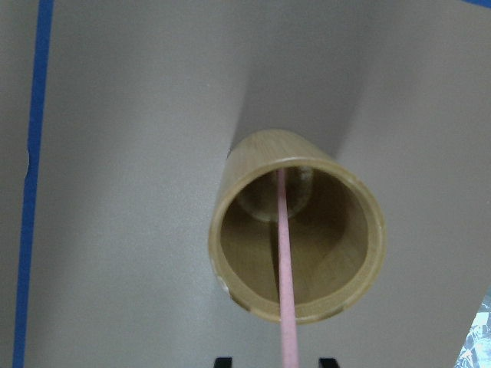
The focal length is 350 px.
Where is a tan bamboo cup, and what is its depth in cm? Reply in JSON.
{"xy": [336, 218], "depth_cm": 21.7}
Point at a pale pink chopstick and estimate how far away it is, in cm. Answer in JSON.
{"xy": [287, 300], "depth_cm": 15.8}
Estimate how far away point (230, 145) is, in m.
0.275
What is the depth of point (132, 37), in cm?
25.4
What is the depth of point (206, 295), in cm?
30.8
